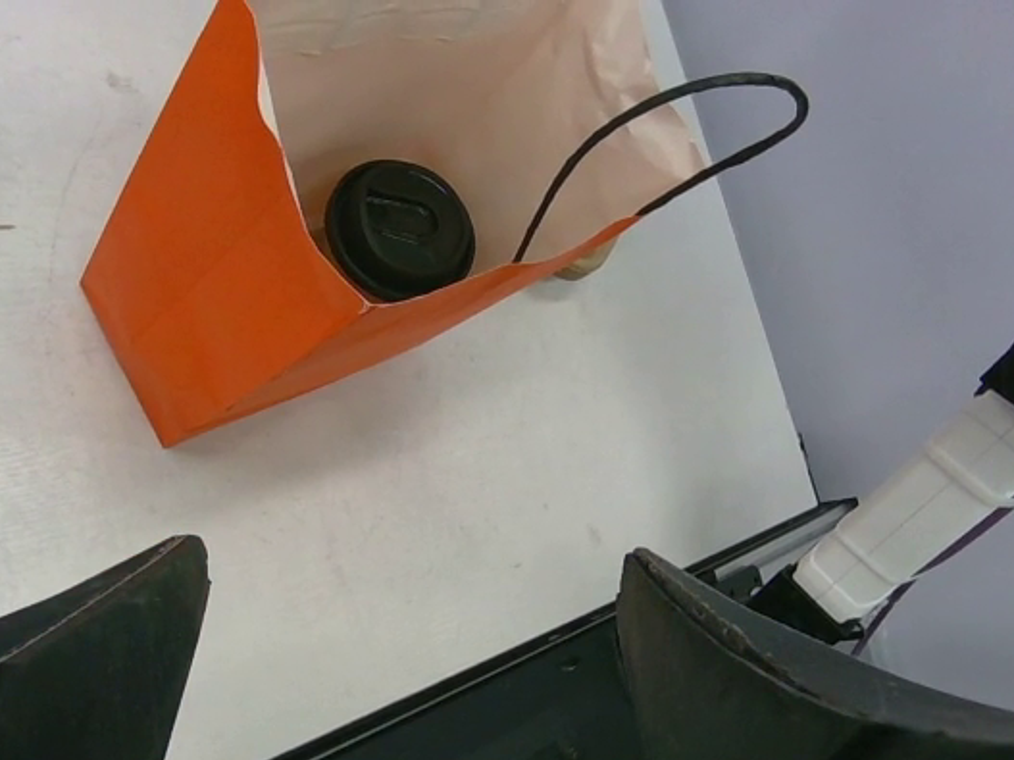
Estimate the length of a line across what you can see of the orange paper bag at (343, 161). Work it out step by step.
True size ~ 31.1 cm
Opposite edges: (86, 269), (644, 37)
Size in pixels = sqrt((644 - 86)**2 + (269 - 37)**2) = 604 px
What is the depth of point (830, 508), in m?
0.83
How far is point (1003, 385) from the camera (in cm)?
41.0
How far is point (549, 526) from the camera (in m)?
0.61
